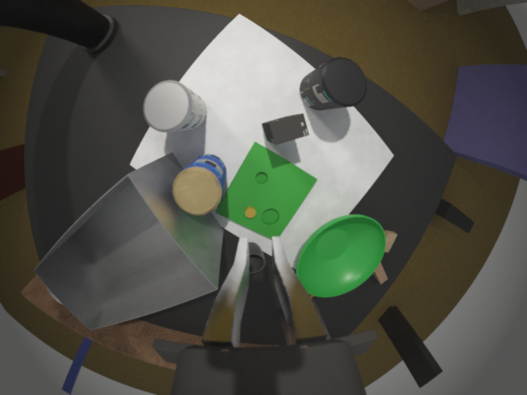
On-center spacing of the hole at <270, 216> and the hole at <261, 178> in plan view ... 8 centimeters
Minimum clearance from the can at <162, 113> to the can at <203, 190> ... 5 centimeters
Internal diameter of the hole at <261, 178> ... 2 centimeters
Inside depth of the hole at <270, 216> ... 1 centimeter
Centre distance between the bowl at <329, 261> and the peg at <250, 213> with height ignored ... 22 centimeters
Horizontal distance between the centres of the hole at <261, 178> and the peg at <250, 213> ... 7 centimeters
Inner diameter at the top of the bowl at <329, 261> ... 21 centimeters
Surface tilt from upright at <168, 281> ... 0°
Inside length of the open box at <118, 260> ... 37 centimeters
